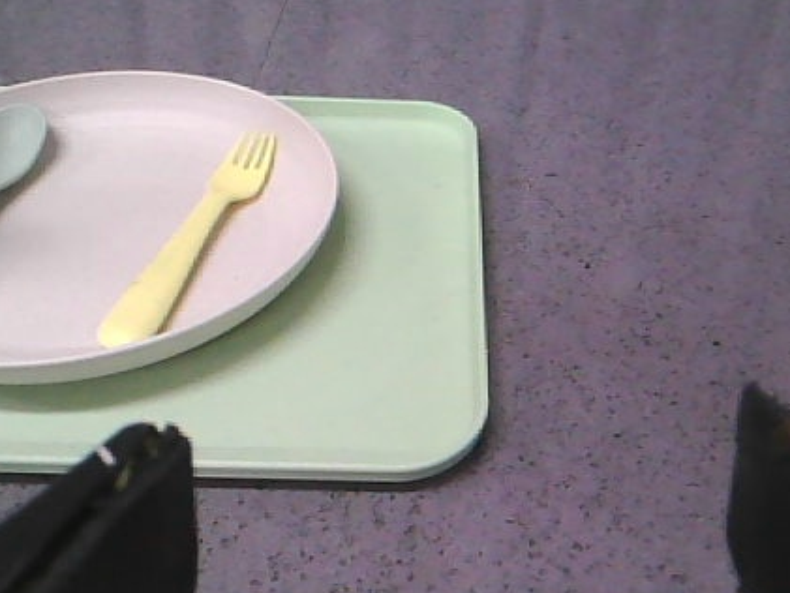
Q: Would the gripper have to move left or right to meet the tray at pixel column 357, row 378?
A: left
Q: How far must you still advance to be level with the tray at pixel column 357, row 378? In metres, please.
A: 0.226 m
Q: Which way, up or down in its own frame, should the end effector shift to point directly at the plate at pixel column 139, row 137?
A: down
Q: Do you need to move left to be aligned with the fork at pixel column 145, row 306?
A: yes
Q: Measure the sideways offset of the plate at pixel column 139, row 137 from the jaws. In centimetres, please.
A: left 16.9 cm
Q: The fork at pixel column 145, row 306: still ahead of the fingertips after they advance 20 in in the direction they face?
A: no
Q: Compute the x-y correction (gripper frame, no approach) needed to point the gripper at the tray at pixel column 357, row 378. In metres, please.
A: left 0.036 m and down 0.114 m
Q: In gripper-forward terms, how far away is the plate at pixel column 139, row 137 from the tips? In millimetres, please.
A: 395 mm
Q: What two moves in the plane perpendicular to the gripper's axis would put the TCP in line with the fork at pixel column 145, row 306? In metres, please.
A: left 0.128 m and down 0.097 m
